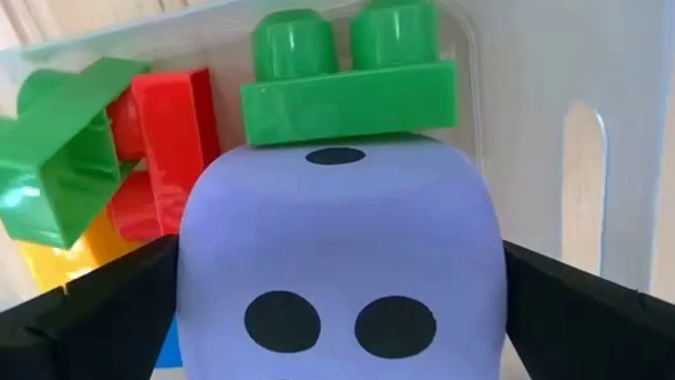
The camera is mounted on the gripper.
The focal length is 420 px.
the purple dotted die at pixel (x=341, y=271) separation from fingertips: 2 centimetres
